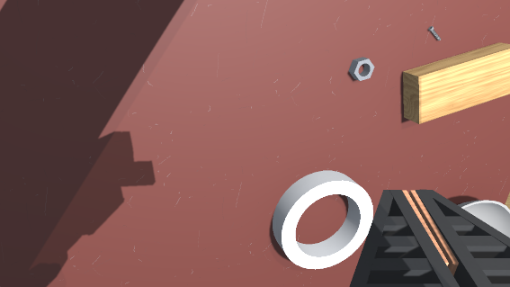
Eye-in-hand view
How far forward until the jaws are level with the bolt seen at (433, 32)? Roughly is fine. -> 33 centimetres
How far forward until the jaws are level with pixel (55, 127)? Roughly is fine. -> 22 centimetres
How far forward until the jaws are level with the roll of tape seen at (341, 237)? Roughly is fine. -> 26 centimetres
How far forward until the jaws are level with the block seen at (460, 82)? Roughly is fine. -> 30 centimetres
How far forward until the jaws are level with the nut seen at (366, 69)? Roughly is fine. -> 30 centimetres
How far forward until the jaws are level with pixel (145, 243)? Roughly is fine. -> 22 centimetres
